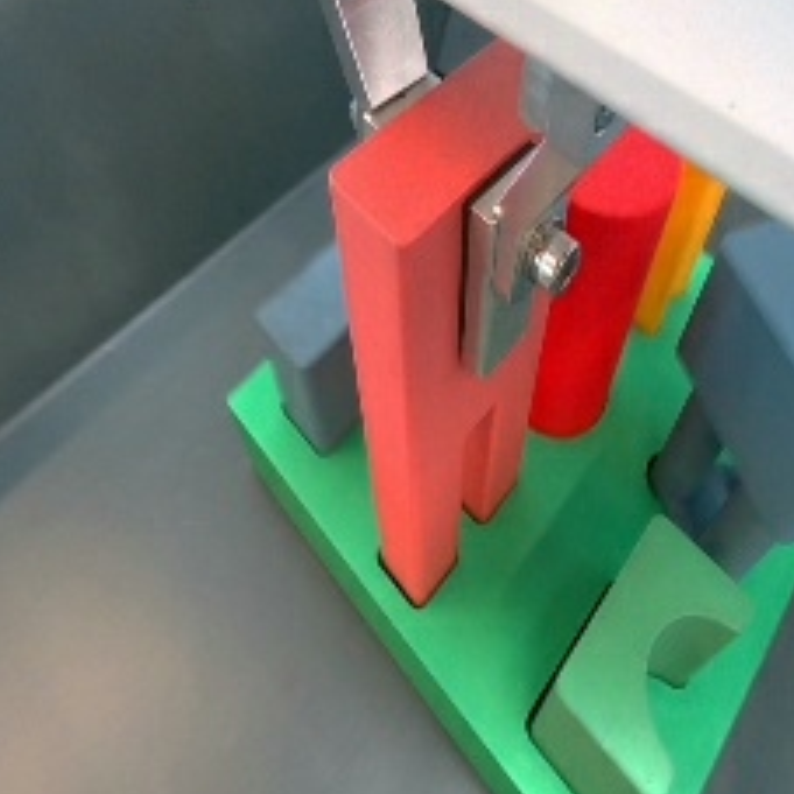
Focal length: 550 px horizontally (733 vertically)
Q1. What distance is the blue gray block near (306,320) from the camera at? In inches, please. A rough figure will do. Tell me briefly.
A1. I'd estimate 9 in.

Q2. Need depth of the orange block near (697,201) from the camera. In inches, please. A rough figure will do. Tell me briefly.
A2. 9 in from the camera.

